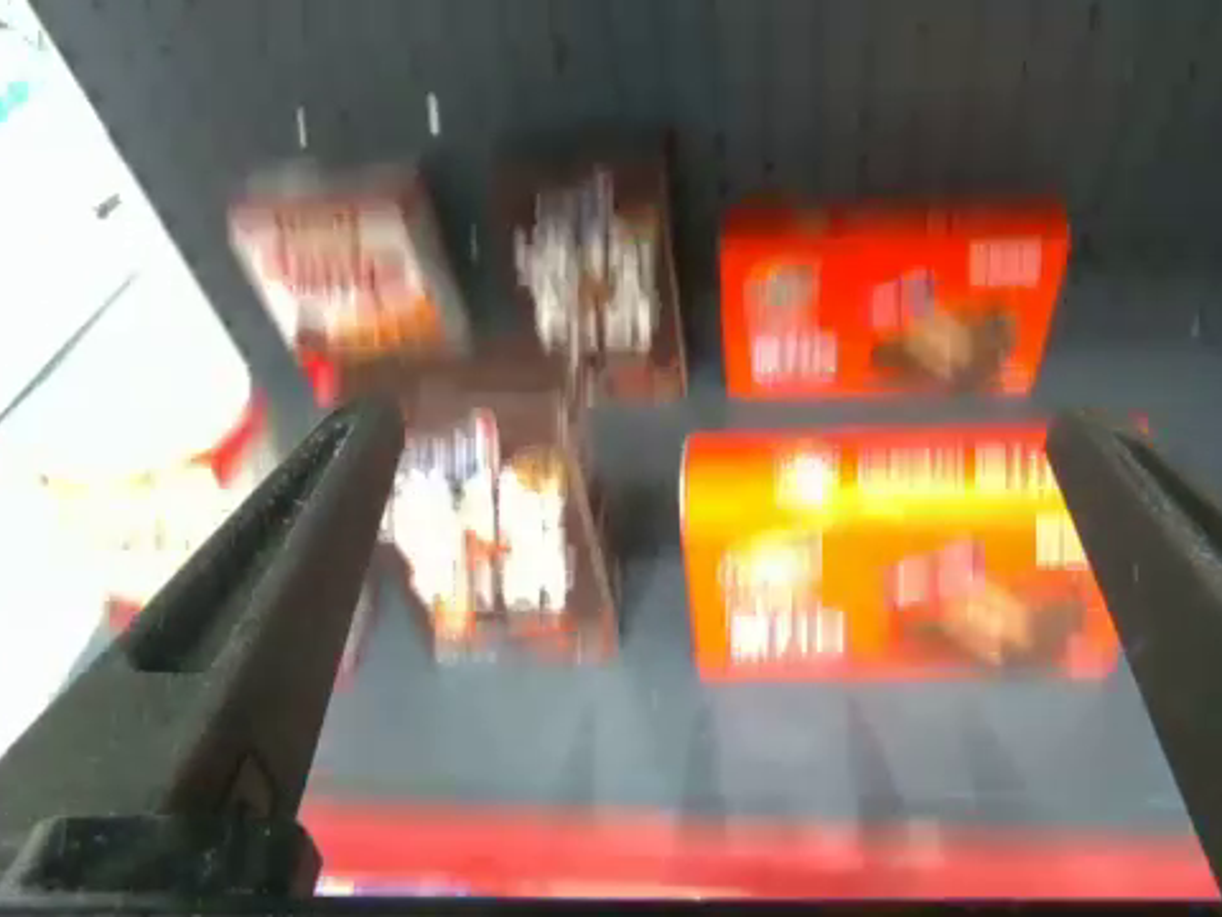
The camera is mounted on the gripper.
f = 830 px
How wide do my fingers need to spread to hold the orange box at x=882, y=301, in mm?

The orange box at x=882, y=301: about 98 mm.

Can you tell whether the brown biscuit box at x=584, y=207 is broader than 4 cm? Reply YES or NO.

YES.

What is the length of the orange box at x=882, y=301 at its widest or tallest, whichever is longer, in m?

close to 0.173 m

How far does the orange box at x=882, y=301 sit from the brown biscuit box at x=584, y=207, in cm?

They're about 16.4 cm apart.

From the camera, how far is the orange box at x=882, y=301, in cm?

That's 43.9 cm.

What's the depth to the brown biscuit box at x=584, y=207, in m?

About 0.430 m.

